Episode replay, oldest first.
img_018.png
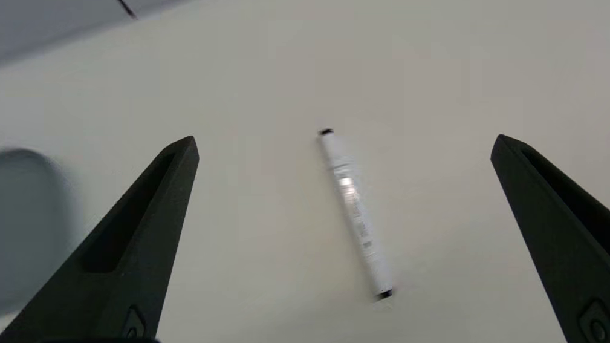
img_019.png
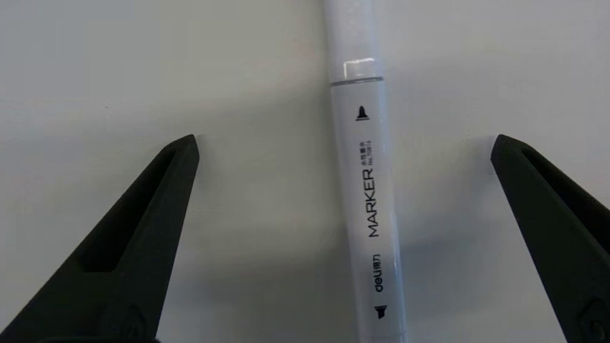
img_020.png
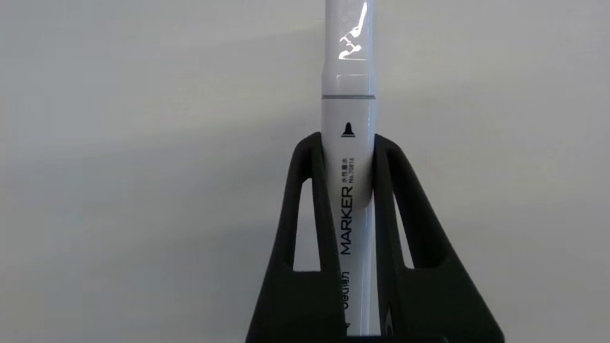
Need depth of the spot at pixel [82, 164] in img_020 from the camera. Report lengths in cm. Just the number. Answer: 17.1
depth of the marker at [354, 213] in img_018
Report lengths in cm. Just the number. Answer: 35.0
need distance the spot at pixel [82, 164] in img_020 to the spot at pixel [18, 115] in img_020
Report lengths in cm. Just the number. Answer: 3.4
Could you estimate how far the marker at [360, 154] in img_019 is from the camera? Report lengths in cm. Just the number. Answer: 11.7
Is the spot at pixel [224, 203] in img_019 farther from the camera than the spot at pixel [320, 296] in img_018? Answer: nope
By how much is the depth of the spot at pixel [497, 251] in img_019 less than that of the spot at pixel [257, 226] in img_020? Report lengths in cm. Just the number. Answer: 3.4
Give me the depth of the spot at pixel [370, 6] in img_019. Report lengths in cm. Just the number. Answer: 11.6
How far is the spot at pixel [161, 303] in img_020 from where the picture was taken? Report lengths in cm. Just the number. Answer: 17.8
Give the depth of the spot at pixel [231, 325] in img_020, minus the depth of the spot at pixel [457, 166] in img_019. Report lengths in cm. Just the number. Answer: 4.3
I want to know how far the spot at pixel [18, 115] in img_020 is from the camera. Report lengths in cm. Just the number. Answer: 17.0
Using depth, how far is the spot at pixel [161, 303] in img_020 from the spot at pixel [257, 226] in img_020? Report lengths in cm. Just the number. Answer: 5.6
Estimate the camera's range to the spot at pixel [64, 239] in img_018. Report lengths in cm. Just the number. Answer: 34.9
